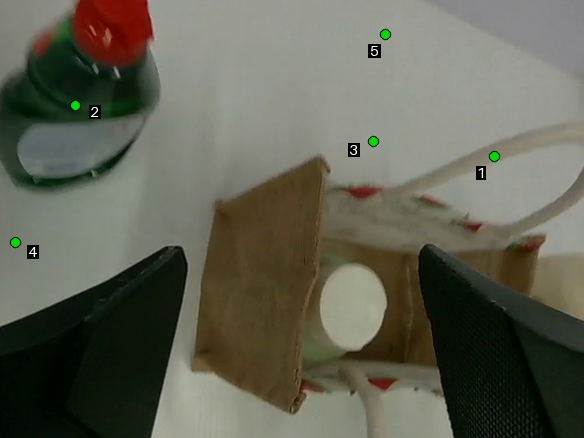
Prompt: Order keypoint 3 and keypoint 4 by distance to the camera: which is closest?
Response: Keypoint 4

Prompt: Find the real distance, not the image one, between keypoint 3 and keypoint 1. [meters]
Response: 0.262 m

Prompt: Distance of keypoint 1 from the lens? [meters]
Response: 0.232 m

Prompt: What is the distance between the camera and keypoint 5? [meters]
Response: 0.525 m

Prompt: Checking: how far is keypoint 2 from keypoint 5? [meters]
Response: 0.410 m

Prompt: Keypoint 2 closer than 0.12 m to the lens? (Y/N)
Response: N

